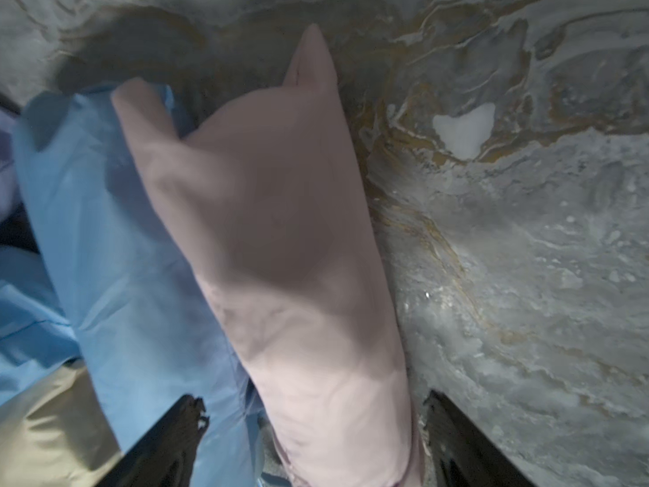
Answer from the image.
(1) Less than 2 inches from the camera: is that where the blue sleeve seen at x=122, y=259 is?
a: Yes b: No
Solution: b
(2) How much distance lies between the blue sleeve seen at x=122, y=259 and the spot at x=13, y=480, point to point?
a: 6.0 inches b: 3.8 inches
Solution: a
(3) What is the distance between the pink sleeve seen at x=284, y=259 and the spot at x=44, y=13, measured point to point?
a: 16.7 inches b: 9.5 inches c: 5.4 inches d: 3.0 inches
Solution: c
